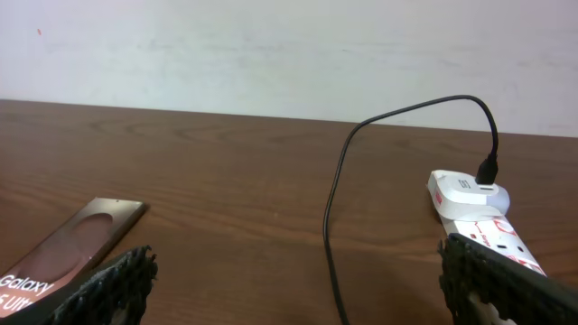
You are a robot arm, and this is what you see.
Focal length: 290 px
To line the gripper up with the phone, it needs to move 23 centimetres left.
Moving straight along its axis, the tool tip reaches the level of the black plug after 21 centimetres.
The horizontal offset in the image from the tool tip to the black plug is 21 centimetres right.
